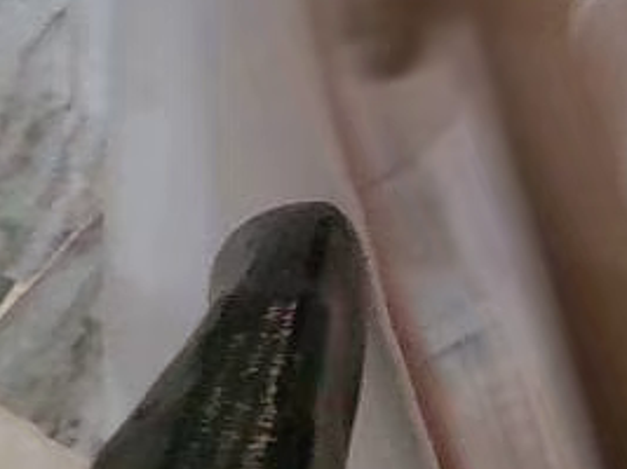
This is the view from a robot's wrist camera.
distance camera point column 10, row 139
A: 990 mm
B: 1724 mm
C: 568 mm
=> A
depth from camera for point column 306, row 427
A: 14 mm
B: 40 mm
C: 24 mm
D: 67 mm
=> D
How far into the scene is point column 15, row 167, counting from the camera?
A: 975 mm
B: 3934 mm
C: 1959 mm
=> A
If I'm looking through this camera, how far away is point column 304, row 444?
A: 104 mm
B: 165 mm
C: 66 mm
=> C
